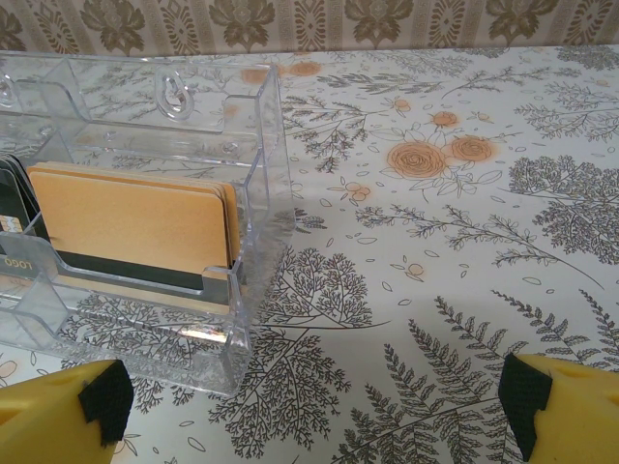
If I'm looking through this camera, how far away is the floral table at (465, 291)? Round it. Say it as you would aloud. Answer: eight inches
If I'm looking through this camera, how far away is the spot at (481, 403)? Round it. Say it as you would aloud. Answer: six inches
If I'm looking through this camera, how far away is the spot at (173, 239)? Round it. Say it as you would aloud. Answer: six inches
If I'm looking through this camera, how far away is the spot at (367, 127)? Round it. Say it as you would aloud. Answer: eleven inches
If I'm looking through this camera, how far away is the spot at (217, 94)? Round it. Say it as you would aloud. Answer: thirteen inches
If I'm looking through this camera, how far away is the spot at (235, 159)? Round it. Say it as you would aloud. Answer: ten inches
